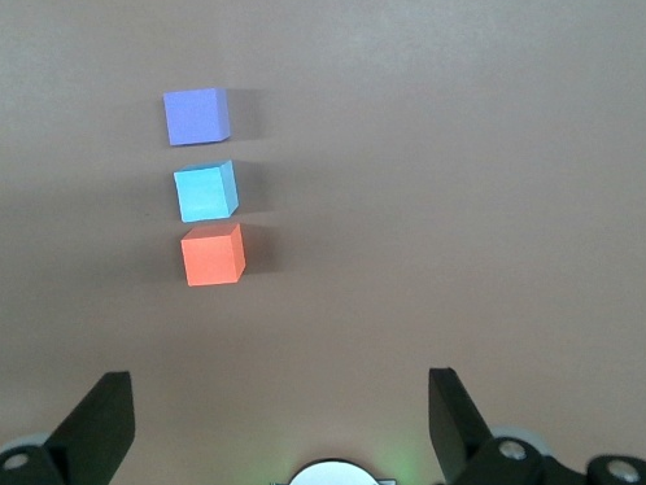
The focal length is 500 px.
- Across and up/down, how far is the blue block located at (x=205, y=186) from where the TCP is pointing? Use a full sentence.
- The in-plane displacement between the gripper axis and the blue block located at (x=205, y=186) amounts to 111 mm to the left and 22 mm up.
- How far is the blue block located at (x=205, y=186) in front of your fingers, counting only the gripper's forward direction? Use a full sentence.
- The blue block located at (x=205, y=186) lies ahead of the gripper tips, along the gripper axis, by 424 mm.
